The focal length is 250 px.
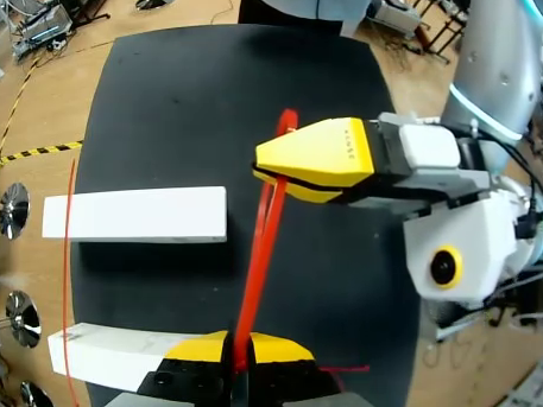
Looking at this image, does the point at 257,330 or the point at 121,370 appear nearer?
the point at 121,370

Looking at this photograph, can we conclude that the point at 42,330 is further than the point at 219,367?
Yes

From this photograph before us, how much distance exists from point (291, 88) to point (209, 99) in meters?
0.171

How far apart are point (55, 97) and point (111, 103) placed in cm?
151.4

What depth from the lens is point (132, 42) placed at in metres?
0.469

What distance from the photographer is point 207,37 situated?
499mm

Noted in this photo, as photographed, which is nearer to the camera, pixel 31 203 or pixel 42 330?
pixel 42 330

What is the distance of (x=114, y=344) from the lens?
0.258 m

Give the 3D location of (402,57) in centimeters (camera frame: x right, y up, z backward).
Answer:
(120.1, 132.1, -175.9)

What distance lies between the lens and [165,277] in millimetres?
372

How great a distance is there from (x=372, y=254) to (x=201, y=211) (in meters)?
0.322

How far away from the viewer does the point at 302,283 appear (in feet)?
1.339

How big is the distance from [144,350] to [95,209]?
0.659 ft

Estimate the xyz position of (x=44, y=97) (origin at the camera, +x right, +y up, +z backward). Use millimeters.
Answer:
(-1626, 855, -1167)

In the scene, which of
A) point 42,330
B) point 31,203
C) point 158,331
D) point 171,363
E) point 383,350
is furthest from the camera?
point 31,203

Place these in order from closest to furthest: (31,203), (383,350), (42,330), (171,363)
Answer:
1. (171,363)
2. (383,350)
3. (42,330)
4. (31,203)

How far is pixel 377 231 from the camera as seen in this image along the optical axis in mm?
452

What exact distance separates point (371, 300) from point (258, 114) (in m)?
0.411

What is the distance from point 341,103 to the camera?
50.4 centimetres

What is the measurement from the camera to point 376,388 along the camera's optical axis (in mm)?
383

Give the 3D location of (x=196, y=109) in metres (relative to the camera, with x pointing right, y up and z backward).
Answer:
(-0.139, 0.184, -0.447)

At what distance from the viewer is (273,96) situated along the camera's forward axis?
18.89 inches

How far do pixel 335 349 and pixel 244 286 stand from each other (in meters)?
0.208
